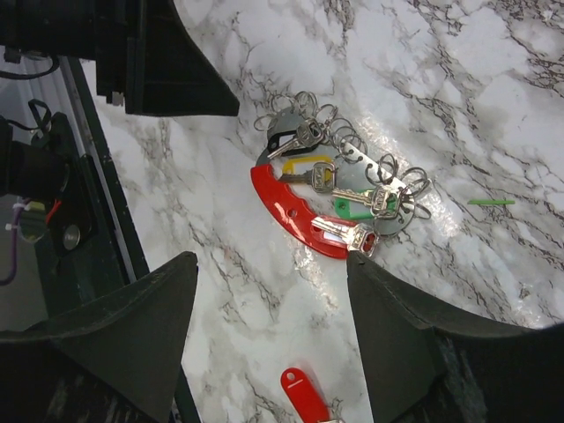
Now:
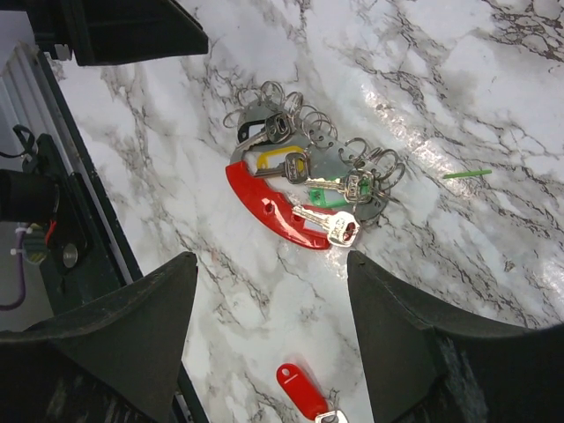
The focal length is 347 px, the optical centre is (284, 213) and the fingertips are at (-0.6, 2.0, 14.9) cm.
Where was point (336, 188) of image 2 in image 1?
[362, 200]
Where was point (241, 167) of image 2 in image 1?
[267, 170]
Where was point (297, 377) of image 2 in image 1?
[302, 383]
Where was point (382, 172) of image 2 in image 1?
[408, 190]
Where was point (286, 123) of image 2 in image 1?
[318, 131]
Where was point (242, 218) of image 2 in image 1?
[261, 219]
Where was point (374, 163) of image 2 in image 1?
[401, 181]
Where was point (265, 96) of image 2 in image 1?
[299, 105]
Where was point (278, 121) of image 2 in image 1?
[310, 128]
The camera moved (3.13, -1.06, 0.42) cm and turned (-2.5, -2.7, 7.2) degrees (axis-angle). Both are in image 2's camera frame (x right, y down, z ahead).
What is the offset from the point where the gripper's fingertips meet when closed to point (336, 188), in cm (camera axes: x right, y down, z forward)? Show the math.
Same point in image 1: (362, 200)
Lens distortion: small
With the camera's turn undone = (362, 200) rotated by (2.5, 2.7, -7.2) degrees = (376, 174)
Disparity in x = 376 - 336 = 40 px
Pixels from centre = 376 - 284 = 92 px
Depth = (focal length × move right - pixels from centre × move ahead) / disparity = (347 × 3.13 - 92 × 0.42) / 40 = (1086.11 - 38.64) / 40 = 1047.47 / 40 = 26.2 cm
Right of the camera = (x - centre x) × depth / focal length = (336 - 284) × 26.2 / 347 = 3.9 cm
Down from the camera = (y - centre y) × depth / focal length = (188 - 213) × 26.2 / 347 = -1.9 cm
Offset = (right, down, depth) - fingertips = (3.9, -1.9, 26.2) - (-0.6, 2.0, 14.9) = (4.5, -3.9, 11.3) cm
Between the fingers? no
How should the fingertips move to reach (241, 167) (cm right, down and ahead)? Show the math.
Same point in image 1: (267, 170)
Lens distortion: small
With the camera's turn undone = (267, 170) rotated by (2.5, 2.7, -7.2) degrees = (277, 156)
Disparity in x = 277 - 241 = 36 px
Pixels from centre = 277 - 284 = -7 px
Depth = (focal length × move right - pixels from centre × move ahead) / disparity = (347 × 3.13 - (-7) × 0.42) / 36 = (1086.11 - (-2.94)) / 36 = 1089.05 / 36 = 30.3 cm
Right of the camera = (x - centre x) × depth / focal length = (241 - 284) × 30.3 / 347 = -3.8 cm
Down from the camera = (y - centre y) × depth / focal length = (167 - 213) × 30.3 / 347 = -4.0 cm
Offset = (right, down, depth) - fingertips = (-3.8, -4.0, 30.3) - (-0.6, 2.0, 14.9) = (-3.2, -6.0, 15.4) cm
Between the fingers? no
